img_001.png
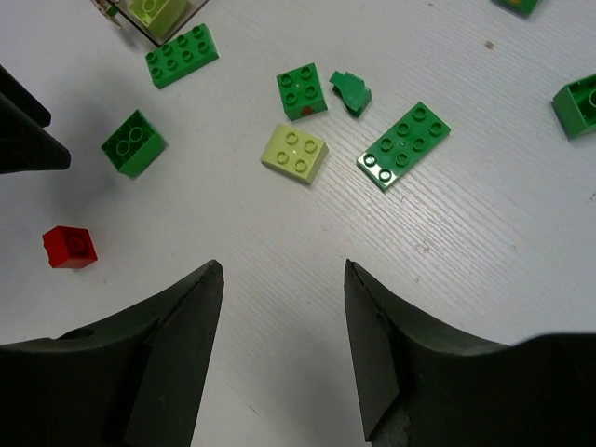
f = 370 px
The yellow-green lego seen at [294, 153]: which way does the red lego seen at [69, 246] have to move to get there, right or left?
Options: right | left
right
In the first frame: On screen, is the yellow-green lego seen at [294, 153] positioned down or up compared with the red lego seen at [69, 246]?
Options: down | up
up
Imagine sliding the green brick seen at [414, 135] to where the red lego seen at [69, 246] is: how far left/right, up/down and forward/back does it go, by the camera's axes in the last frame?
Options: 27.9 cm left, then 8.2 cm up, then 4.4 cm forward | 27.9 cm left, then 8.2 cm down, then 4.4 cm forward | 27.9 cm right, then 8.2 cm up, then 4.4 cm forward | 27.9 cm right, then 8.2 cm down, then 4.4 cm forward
27.9 cm left, then 8.2 cm down, then 4.4 cm forward
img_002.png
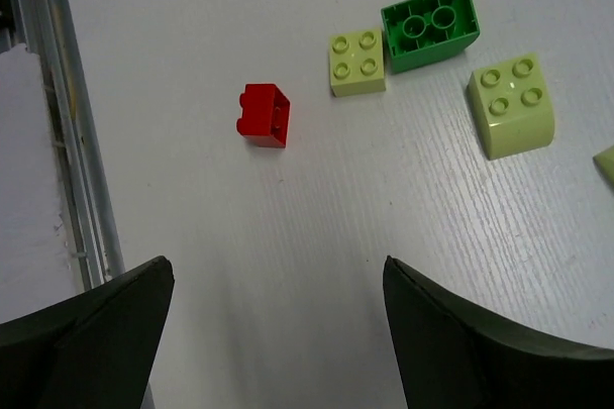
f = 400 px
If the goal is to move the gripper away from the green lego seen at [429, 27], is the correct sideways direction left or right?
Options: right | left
left
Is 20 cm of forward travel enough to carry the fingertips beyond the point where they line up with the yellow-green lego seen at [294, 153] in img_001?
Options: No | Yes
Yes
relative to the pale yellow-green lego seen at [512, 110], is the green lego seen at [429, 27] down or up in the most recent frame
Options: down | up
up
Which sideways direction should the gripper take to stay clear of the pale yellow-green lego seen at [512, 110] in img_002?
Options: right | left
left
